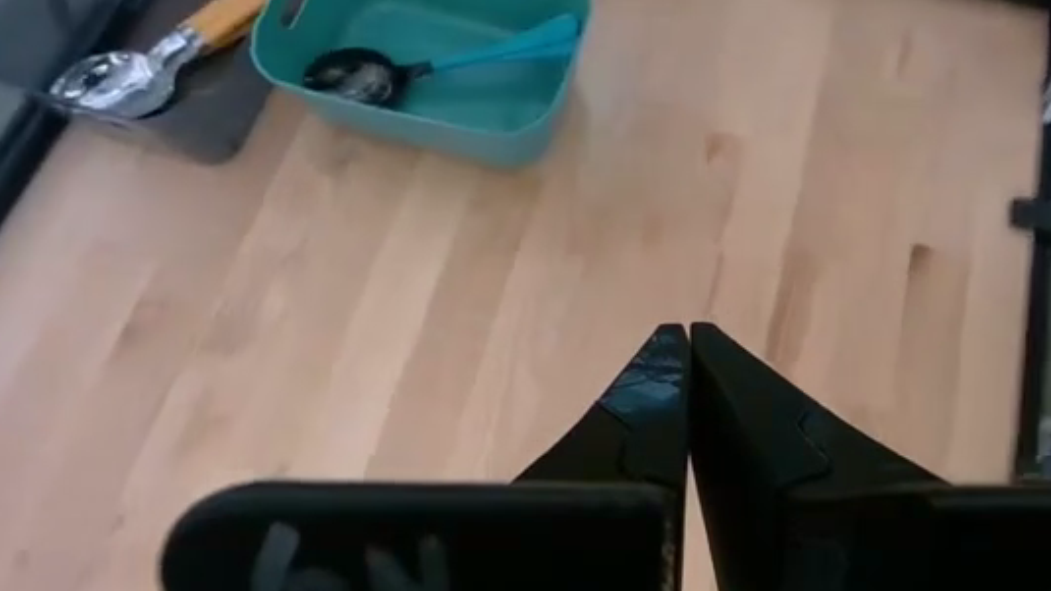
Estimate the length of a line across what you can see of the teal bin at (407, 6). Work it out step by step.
Physical size ≈ 21.3 cm
Opposite edges: (270, 2), (571, 78)
Size in the image = √((571 - 270)² + (78 - 2)²) = 310 px
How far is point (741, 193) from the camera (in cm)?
48.5
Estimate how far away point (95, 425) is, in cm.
40.5
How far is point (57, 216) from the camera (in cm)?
44.4
